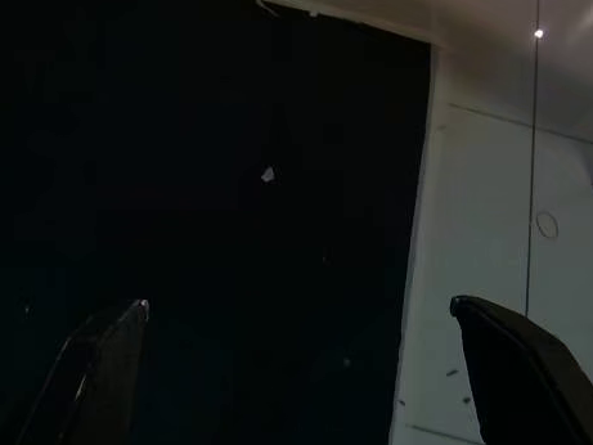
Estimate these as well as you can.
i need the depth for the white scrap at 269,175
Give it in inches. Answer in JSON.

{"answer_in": 32.6}

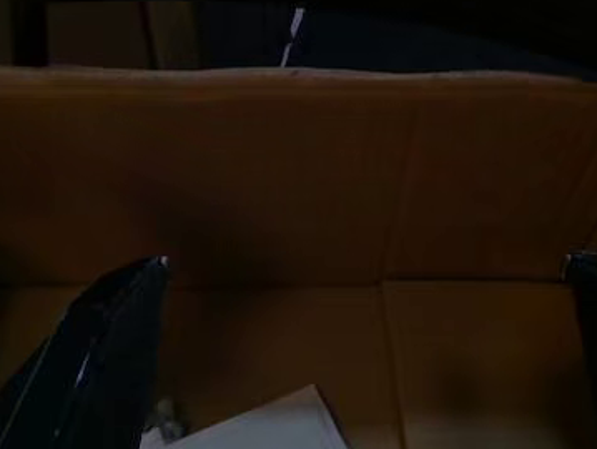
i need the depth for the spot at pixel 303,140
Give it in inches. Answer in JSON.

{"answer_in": 13.4}

